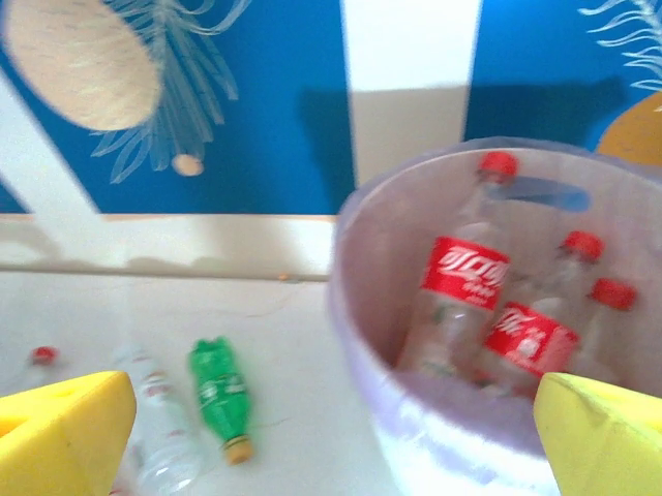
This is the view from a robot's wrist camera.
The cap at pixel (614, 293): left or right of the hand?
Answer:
Right
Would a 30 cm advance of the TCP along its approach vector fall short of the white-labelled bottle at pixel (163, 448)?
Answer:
No
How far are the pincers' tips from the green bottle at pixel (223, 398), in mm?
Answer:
430 mm
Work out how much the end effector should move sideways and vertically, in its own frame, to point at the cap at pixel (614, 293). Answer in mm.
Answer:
241 mm to the right / 118 mm down
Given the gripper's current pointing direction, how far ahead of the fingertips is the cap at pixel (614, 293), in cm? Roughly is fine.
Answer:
22 cm
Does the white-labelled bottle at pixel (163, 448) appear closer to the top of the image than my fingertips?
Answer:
No
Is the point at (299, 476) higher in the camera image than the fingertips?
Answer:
No
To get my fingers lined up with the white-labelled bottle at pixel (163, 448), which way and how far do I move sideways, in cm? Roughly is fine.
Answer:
18 cm to the left
